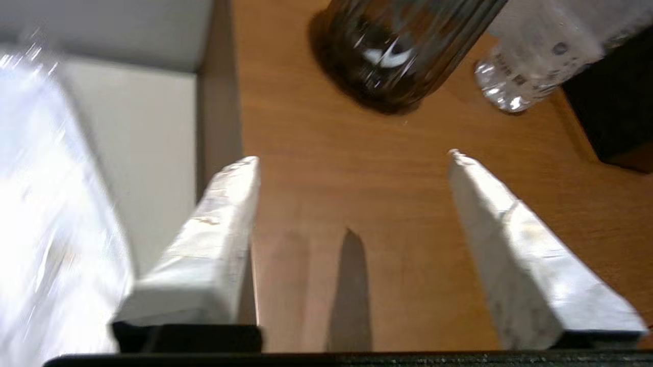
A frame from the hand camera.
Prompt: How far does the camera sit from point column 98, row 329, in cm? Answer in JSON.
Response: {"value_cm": 18.4}

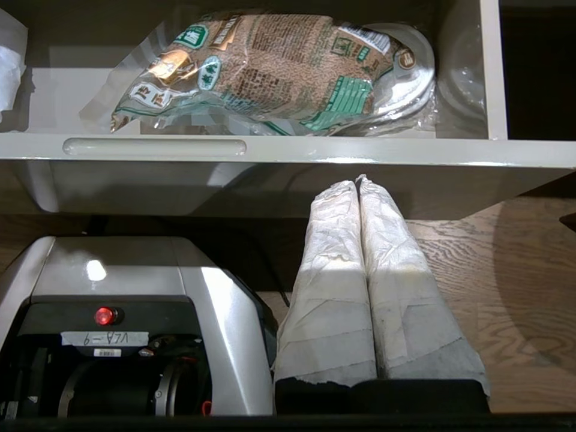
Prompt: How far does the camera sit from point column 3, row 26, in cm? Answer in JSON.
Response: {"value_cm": 33.8}

